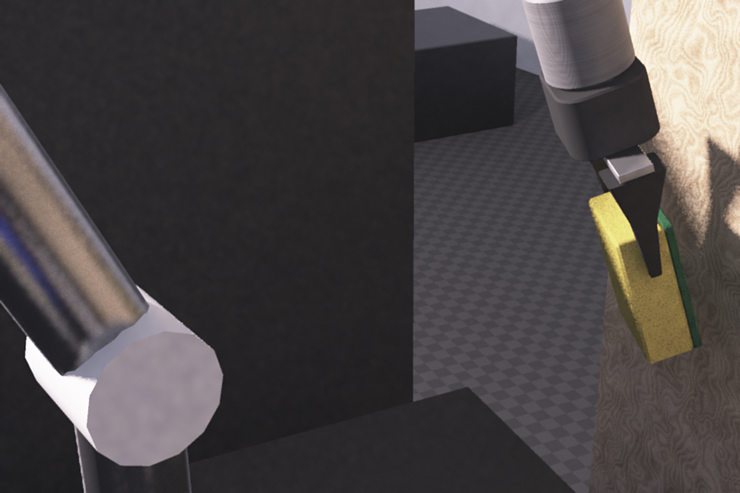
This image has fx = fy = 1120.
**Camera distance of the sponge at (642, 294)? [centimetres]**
approximately 72.9 cm

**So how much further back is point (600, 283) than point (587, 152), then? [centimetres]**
approximately 189.2 cm

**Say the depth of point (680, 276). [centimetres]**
approximately 72.5 cm

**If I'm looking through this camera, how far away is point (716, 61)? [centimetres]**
approximately 73.7 cm

